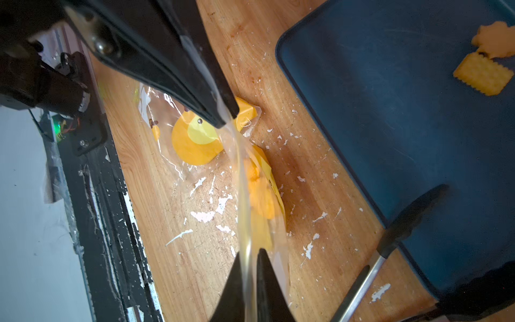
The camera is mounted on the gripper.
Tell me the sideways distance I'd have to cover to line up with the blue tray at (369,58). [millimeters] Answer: right: 162
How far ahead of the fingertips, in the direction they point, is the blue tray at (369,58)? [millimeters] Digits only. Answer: 221
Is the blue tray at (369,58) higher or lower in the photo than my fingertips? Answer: higher
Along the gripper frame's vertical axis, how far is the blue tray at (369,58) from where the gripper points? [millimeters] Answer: up: 90
